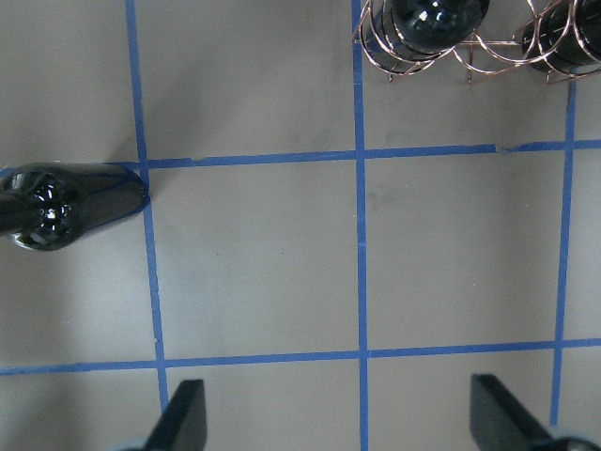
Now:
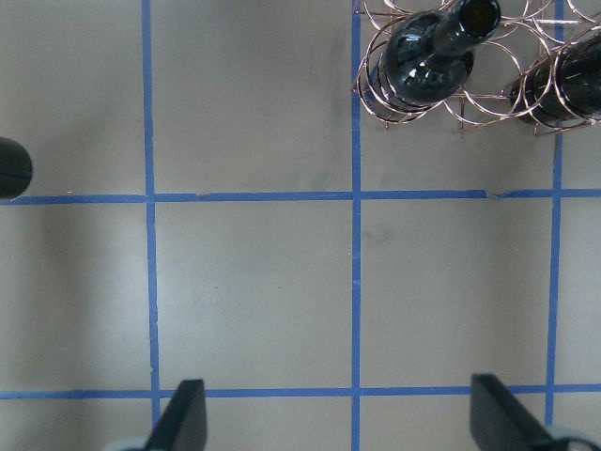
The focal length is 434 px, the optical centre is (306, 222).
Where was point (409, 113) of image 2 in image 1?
[417, 62]
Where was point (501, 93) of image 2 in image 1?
[513, 39]
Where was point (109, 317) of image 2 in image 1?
[108, 289]
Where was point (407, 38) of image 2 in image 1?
out of view
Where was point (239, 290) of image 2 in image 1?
[242, 257]
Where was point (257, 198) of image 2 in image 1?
[256, 161]
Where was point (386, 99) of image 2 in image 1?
[391, 47]
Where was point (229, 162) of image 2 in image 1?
[224, 123]
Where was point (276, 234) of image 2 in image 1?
[277, 198]
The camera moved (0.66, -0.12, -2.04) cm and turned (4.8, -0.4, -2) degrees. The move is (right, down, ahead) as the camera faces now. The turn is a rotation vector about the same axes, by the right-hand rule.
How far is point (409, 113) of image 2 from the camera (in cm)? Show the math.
Same point in image 1: (417, 62)
Lens distortion: small
With the camera's turn undone = (417, 62) rotated by (-4.8, 0.4, 2) degrees = (422, 106)
Shift in x = 422 - 409 = 13 px
Pixels from centre = 422 - 306 = 116 px
Depth = (focal length · move right - pixels from centre · move ahead) / shift = (434 · 0.66 - 116 · (-2.04)) / 13 = (286.44 - (-236.64)) / 13 = 523.08 / 13 = 40.2 cm
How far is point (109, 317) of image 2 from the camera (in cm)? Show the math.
Same point in image 1: (108, 289)
Lens distortion: small
With the camera's turn undone = (108, 289) rotated by (-4.8, 0.4, 2) degrees = (106, 319)
Shift in x = 106 - 109 = -3 px, too small to triangulate
Depth by eye ≈ 52.3 cm
